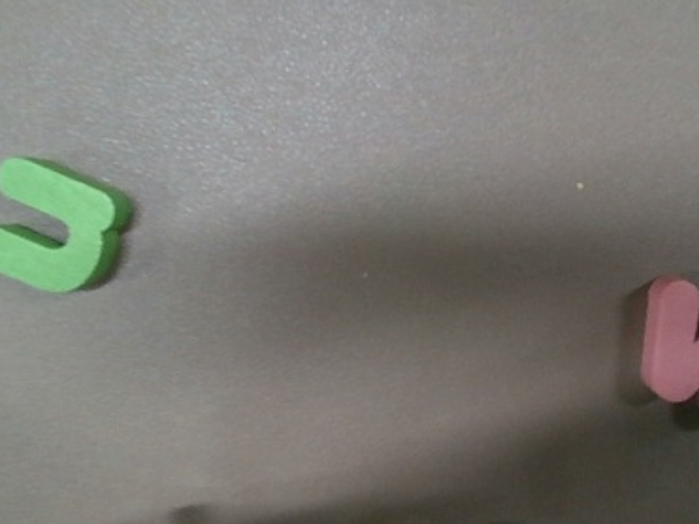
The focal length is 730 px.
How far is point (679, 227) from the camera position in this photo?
5.81 inches

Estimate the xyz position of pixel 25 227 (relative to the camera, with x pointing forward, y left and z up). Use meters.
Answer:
(0.155, 0.066, 0.007)

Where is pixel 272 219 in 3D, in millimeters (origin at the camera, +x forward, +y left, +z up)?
(152, 16, 9)

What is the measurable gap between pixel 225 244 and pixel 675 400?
3.88 inches

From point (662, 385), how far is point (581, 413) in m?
0.02

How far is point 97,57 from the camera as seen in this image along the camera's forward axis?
0.15 meters

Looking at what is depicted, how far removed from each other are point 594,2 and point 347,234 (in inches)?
2.70

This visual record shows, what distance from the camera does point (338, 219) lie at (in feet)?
0.50

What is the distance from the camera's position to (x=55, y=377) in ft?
0.52

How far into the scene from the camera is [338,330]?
0.15 m

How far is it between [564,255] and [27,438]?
12.0 centimetres

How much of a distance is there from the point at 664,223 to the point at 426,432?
67 millimetres

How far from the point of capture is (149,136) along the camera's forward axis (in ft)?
0.50

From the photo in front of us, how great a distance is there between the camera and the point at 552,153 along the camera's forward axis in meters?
0.15

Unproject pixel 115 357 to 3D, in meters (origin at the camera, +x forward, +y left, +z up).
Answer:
(0.158, 0.049, -0.020)

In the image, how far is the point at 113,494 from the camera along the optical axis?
16.1cm

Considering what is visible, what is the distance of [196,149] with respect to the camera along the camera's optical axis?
0.498ft
